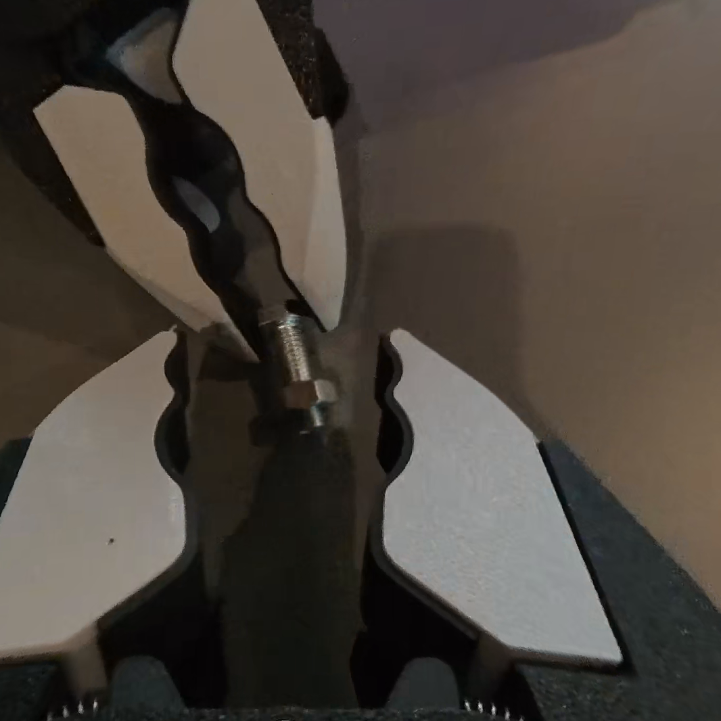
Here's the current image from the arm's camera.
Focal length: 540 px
- Which is further into the scene, point (654, 459) or point (385, 358)? Tell me briefly.
- Probably point (654, 459).
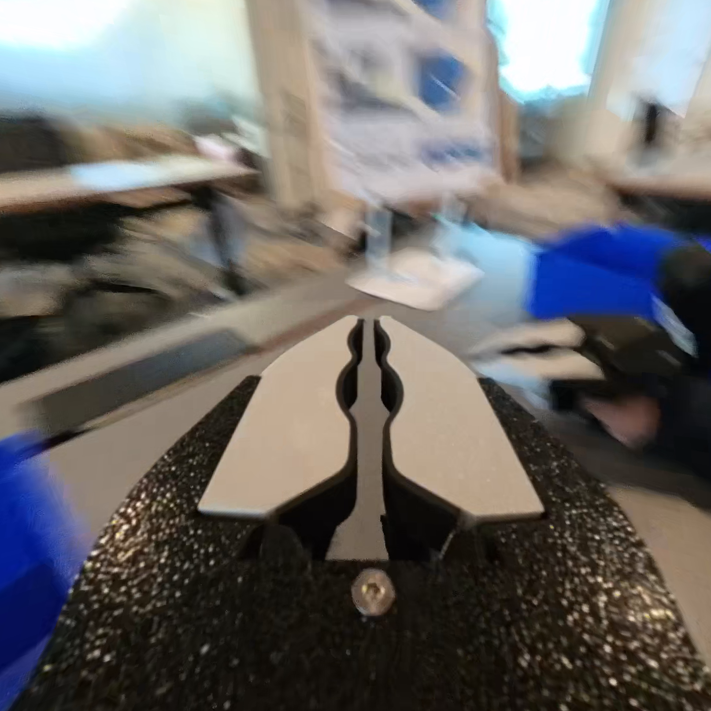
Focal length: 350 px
- Which is further into the scene, point (612, 197) or point (698, 438)? Tell me briefly.
- Probably point (612, 197).
